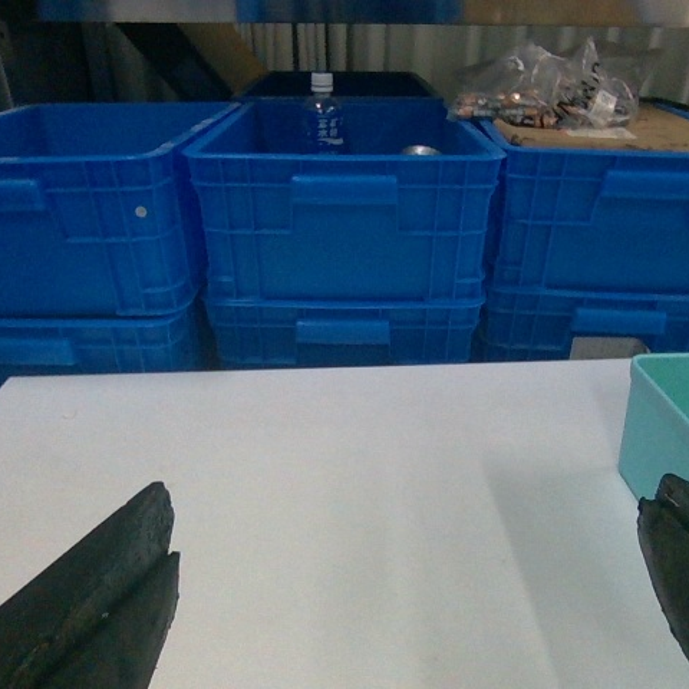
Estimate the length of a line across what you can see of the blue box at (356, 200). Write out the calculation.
Actual size ≈ 28.7 cm
Endpoints: (201, 200), (488, 200)
Size in the image = 488 - 201 = 287 px
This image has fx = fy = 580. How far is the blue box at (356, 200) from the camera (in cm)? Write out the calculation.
Depth = focal length · actual size / size in the image = 580 · 28.7 / 287 = 58.0 cm
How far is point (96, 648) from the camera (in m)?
0.08
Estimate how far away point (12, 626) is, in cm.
6.7
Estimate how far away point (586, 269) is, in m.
0.66
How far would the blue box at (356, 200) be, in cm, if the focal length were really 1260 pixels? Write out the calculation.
Depth = focal length · actual size / size in the image = 1260 · 28.7 / 287 = 126.0 cm
